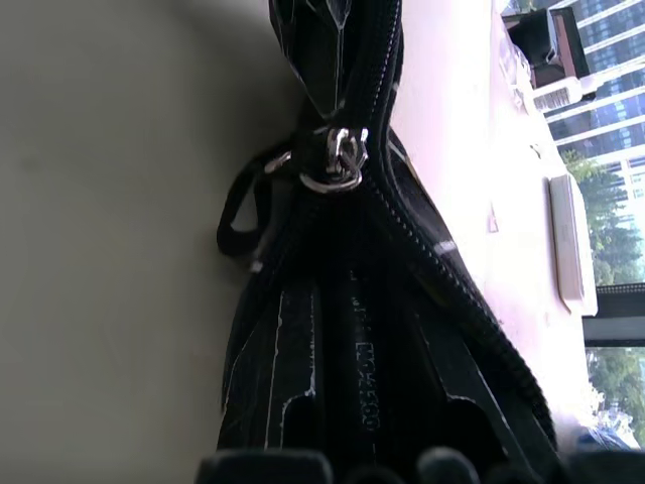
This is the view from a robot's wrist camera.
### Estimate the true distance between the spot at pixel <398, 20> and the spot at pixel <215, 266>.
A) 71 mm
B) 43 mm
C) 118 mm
A)

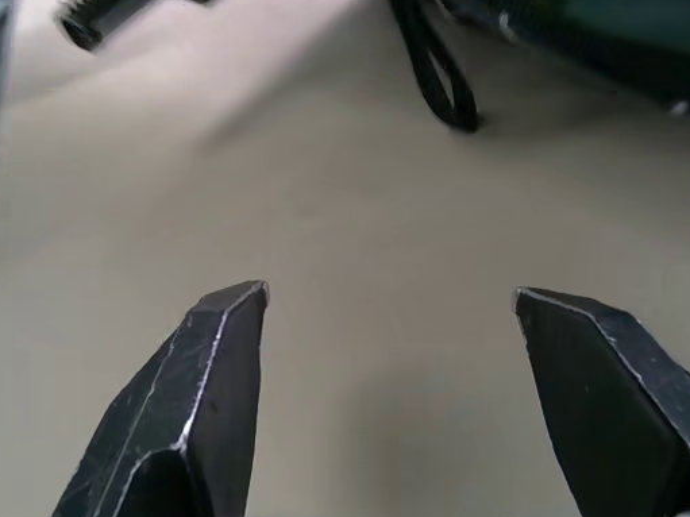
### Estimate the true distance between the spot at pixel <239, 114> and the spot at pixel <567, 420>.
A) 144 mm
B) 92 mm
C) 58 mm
A)

